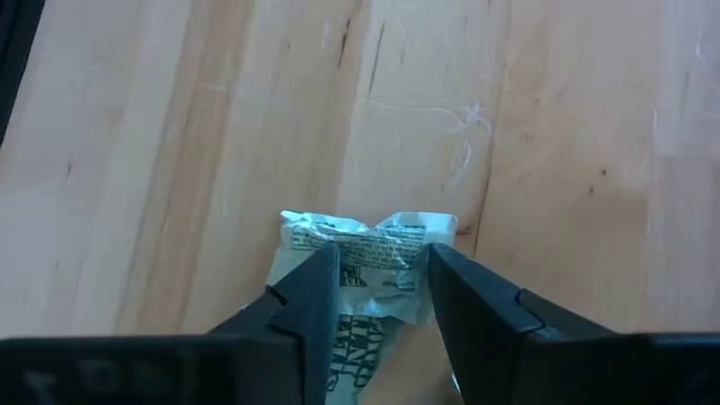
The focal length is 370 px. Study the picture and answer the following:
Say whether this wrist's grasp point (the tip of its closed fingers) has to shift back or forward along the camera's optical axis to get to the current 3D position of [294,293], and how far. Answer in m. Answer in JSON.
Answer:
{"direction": "back", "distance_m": 0.037}

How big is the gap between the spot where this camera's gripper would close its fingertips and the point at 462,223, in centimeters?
2.4

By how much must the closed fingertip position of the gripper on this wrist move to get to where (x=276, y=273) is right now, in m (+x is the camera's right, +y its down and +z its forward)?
(-0.036, 0.004, 0.005)

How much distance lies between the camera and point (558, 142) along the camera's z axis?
0.355 feet

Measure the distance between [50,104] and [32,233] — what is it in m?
0.051

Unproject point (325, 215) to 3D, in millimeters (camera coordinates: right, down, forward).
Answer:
(-10, 5, 117)

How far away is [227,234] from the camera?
122 millimetres

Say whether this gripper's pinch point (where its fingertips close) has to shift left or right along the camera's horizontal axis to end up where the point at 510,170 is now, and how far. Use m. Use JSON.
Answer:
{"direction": "right", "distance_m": 0.035}

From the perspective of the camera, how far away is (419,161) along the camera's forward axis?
115 millimetres

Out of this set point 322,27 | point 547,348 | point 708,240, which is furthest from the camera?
point 322,27

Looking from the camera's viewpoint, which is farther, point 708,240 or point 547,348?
point 708,240

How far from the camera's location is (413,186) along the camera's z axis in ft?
0.373

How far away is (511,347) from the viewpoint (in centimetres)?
6.4

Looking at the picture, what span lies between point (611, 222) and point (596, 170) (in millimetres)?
15

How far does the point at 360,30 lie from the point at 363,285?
8.4cm

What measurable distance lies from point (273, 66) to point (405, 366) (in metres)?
0.107

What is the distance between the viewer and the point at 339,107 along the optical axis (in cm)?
12.2

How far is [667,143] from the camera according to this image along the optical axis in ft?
0.338

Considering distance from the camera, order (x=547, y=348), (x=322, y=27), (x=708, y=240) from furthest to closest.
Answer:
(x=322, y=27) > (x=708, y=240) > (x=547, y=348)

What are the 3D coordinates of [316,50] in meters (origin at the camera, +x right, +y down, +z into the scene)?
(-0.014, -0.052, 0.127)

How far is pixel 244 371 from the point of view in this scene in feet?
0.115

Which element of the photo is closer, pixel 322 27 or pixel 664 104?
pixel 664 104

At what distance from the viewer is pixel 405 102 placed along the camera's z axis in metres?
0.118

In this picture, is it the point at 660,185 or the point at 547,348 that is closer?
the point at 547,348

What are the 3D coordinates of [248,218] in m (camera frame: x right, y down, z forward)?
(-0.036, 0.006, 0.121)

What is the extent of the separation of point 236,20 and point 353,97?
0.055 meters

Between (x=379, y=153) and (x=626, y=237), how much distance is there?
74mm
